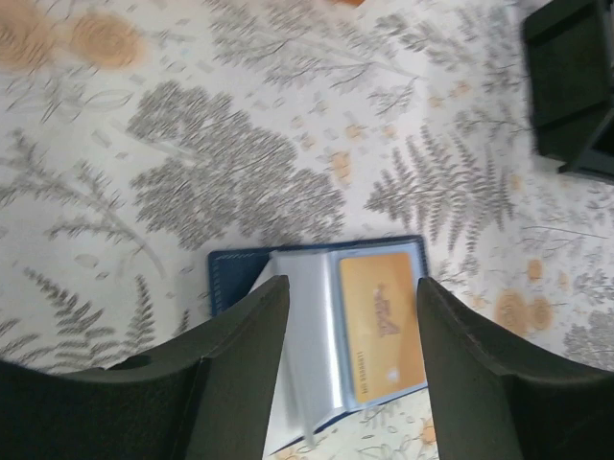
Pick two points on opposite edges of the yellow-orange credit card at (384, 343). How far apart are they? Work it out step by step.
Physical span ≈ 8.5 cm
Endpoints: (374, 256), (390, 393)
Apparent span = √((390 - 374)² + (393 - 256)²) = 138 px
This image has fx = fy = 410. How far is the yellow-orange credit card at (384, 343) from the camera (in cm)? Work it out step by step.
Distance from the camera = focal length × physical span / apparent span = 410 × 8.5 / 138 = 25.3 cm
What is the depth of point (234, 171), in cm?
23.2
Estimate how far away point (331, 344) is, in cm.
23.6
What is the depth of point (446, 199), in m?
0.321
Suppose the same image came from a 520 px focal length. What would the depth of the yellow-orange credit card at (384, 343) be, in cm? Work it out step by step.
Distance from the camera = focal length × physical span / apparent span = 520 × 8.5 / 138 = 32.0 cm
